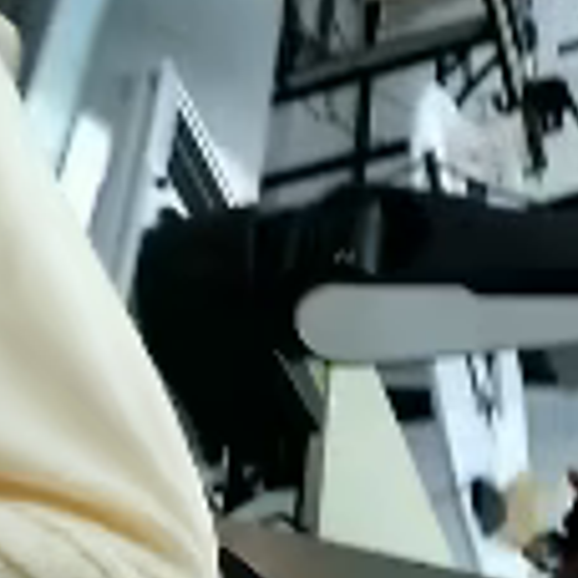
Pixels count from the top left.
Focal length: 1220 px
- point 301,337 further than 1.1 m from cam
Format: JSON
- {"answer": false}
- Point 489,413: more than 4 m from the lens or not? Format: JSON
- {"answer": false}
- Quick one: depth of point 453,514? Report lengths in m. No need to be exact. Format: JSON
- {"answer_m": 1.60}
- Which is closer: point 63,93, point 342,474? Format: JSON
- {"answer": "point 63,93"}
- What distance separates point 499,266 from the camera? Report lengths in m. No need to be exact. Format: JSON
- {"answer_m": 0.61}
